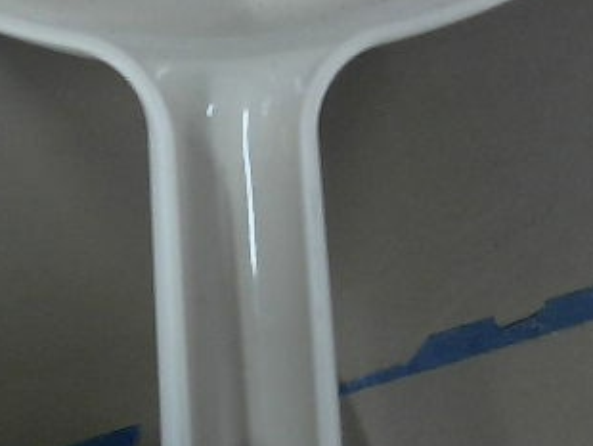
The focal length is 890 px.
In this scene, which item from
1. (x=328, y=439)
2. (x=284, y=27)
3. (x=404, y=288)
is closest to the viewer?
(x=328, y=439)

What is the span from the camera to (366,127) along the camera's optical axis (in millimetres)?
265

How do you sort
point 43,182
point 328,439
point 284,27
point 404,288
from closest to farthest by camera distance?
point 328,439, point 284,27, point 43,182, point 404,288

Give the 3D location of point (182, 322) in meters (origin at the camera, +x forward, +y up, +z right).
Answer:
(0.154, -0.017, -0.020)

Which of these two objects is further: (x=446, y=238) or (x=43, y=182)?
(x=446, y=238)

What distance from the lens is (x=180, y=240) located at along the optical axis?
0.153m

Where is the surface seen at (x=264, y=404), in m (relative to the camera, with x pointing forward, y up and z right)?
(0.153, -0.031, -0.006)

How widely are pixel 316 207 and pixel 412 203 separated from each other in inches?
4.73

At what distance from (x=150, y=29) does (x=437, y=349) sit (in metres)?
0.130

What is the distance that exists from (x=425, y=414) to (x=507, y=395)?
0.084 ft

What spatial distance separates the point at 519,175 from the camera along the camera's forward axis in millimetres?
274

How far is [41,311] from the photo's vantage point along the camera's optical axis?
0.255m

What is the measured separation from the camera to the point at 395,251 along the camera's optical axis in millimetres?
270

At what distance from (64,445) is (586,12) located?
20.0 centimetres

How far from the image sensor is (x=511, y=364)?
280 millimetres

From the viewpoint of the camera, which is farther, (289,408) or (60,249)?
(60,249)

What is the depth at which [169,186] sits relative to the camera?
15.0cm

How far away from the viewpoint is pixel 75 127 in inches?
9.87

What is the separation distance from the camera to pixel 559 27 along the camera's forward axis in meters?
0.272

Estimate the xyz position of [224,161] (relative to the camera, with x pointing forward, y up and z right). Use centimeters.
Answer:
(15.7, 1.1, -1.3)

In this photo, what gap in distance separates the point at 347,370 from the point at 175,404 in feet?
0.422

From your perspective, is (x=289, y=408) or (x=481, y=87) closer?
(x=289, y=408)

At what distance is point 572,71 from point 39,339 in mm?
176
